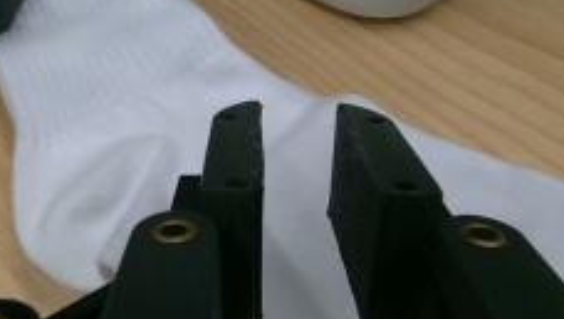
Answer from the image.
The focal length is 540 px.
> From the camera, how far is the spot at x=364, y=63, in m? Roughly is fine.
0.19 metres.
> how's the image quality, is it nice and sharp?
not really, it's a bit soft and low-res, though it's lit well enough to make things out.
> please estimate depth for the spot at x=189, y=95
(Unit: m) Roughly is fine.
0.17 metres.
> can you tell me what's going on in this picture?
a black gripper with its jaws open is held over a white sock lying on a light wooden surface, with the edge of a pale rounded object at the top.
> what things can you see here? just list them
white sock, black gripper jaws, wooden surface, part of a pale rounded object
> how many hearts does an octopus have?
three
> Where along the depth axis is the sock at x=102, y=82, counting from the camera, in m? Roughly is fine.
0.18 metres.
